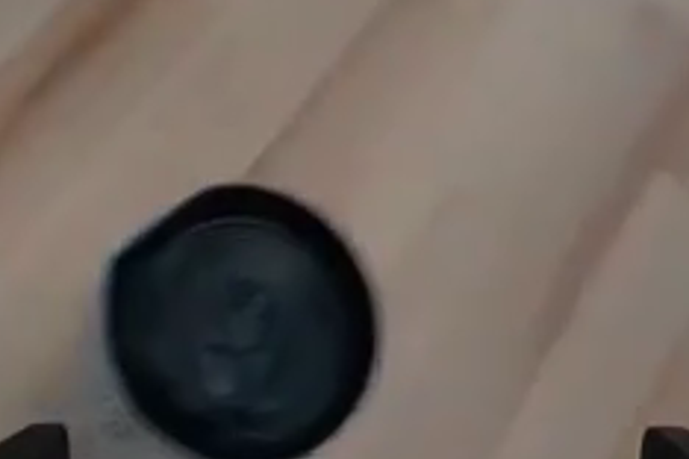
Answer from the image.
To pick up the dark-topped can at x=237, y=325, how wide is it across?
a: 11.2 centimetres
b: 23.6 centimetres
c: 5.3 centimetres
c

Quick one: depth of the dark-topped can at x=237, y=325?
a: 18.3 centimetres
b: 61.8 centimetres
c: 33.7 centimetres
a

